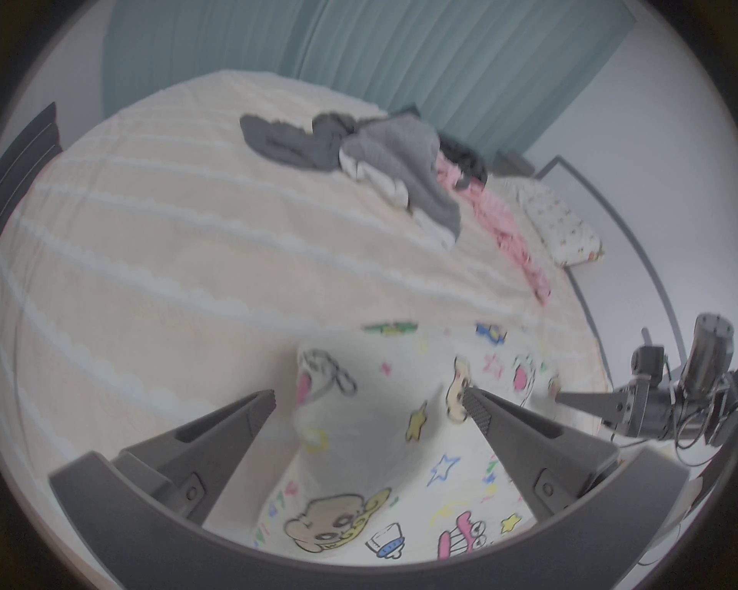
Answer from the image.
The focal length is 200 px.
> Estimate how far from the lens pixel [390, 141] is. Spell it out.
twenty-six centimetres
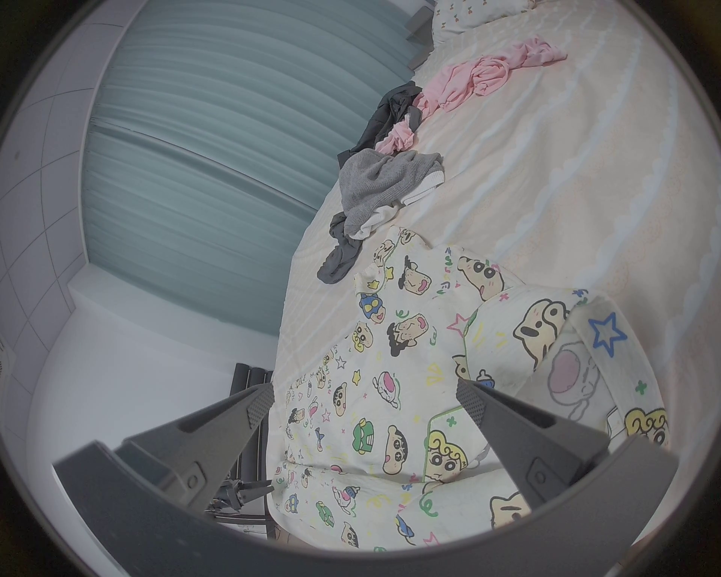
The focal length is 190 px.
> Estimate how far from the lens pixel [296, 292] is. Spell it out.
eighty-three centimetres
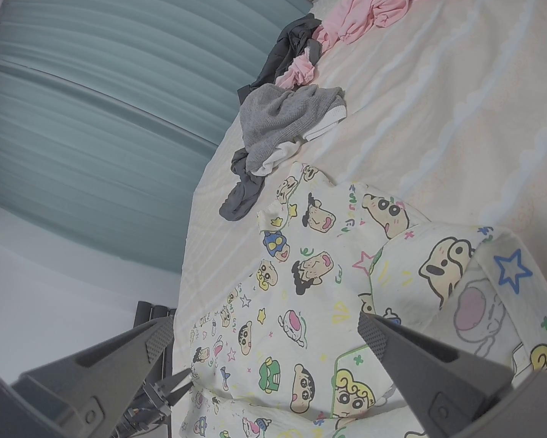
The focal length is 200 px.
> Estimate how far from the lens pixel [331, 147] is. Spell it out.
twenty-eight centimetres
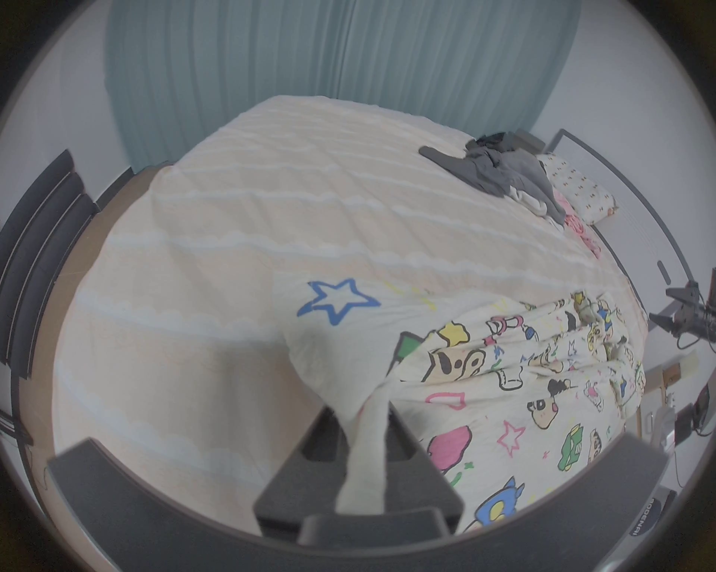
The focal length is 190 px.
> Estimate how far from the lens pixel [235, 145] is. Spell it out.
twenty-six centimetres
